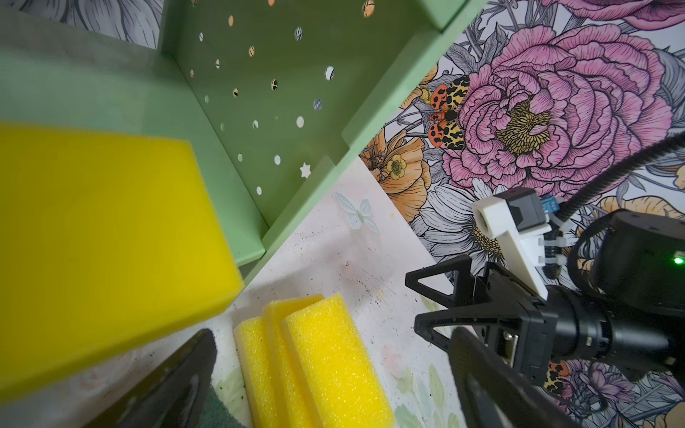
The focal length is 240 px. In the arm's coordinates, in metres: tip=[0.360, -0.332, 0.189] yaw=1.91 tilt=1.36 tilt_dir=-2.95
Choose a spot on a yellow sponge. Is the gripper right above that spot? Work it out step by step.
Yellow sponge: at (322, 335)
Where the gripper would land: (224, 409)
Offset right in the image ≈ 0.065 m
Offset up in the image ≈ 0.055 m
Image right, in the arm's axes = (cos(yaw), sin(yaw)) = (cos(1.91), sin(1.91)) = (-0.333, 0.943)
Image up, in the arm's axes = (-sin(yaw), cos(yaw)) = (-0.943, -0.333)
Move = offset right × image right + offset up × image up = 0.065 × (-0.333, 0.943) + 0.055 × (-0.943, -0.333) = (-0.074, 0.043) m
Goal = tip + move = (0.360, -0.332) + (-0.074, 0.043) = (0.286, -0.289) m
Length of the move = √((-0.074)² + 0.043²) = 0.086 m
Lined up (within 0.02 m)? 0.086 ≥ 0.02, so no
